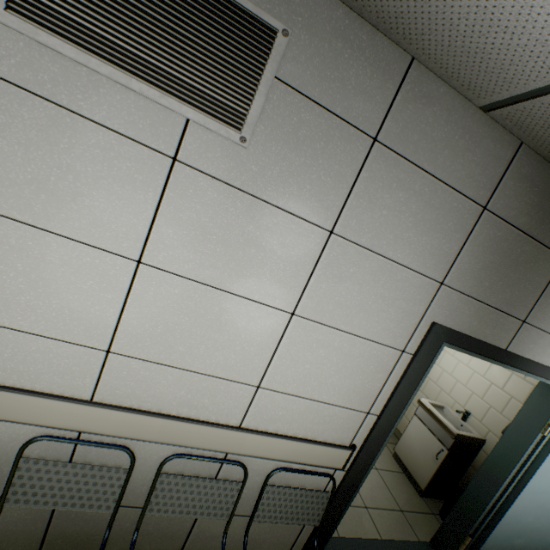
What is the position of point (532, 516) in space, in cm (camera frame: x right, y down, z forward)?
(233, 218, 248)

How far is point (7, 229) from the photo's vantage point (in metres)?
1.12

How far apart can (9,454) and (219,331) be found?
1219 millimetres

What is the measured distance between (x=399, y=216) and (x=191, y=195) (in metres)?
1.08

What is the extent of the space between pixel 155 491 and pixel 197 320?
3.39 ft

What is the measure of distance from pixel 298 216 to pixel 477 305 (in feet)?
4.48

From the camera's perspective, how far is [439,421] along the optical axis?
3.40 m

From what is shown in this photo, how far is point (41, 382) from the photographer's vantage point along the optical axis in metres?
1.33

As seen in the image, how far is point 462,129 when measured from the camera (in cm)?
143

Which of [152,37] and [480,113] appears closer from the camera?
[152,37]

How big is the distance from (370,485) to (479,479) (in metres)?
1.16

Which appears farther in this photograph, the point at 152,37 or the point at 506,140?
the point at 506,140

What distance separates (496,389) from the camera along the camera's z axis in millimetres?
3432

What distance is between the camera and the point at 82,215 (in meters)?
1.17

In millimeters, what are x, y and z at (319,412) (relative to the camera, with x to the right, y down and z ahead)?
(283, 877, 1760)

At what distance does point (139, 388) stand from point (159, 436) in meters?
0.30

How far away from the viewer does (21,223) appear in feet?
3.70

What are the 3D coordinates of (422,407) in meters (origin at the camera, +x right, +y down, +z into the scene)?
(1.96, 1.77, 3.66)

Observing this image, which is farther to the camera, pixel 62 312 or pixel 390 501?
pixel 390 501

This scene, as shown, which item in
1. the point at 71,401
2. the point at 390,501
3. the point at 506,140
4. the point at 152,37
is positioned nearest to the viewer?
the point at 152,37

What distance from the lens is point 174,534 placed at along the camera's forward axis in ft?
5.87

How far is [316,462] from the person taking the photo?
182 centimetres

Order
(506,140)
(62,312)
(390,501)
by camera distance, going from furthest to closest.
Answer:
1. (390,501)
2. (506,140)
3. (62,312)
